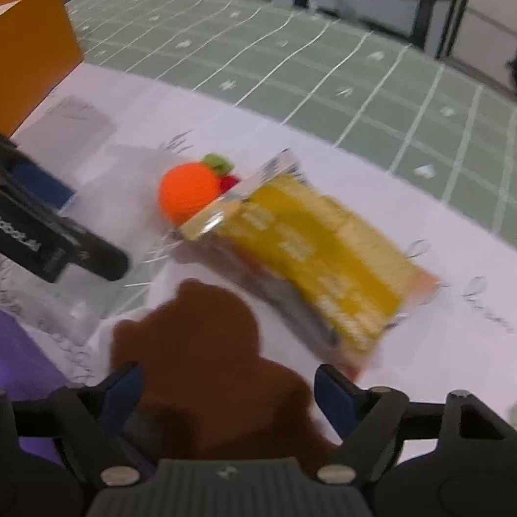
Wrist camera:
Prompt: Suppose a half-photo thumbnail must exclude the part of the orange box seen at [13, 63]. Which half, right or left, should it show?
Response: right

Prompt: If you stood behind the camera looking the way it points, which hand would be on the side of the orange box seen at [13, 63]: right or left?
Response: left

